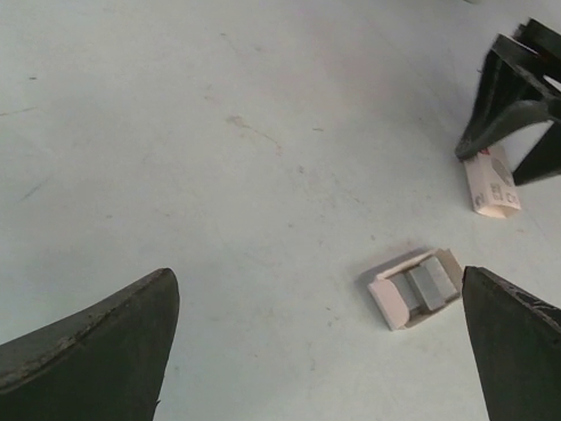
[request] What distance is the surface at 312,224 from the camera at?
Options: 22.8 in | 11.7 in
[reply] 11.7 in
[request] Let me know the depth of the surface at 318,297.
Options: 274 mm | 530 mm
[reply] 274 mm
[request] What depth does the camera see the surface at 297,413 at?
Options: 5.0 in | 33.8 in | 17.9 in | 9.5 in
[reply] 9.5 in
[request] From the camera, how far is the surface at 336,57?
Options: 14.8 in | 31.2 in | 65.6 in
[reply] 14.8 in
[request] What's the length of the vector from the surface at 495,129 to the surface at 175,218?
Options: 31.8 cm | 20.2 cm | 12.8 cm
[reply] 20.2 cm
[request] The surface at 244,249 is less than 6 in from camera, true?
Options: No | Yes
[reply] No
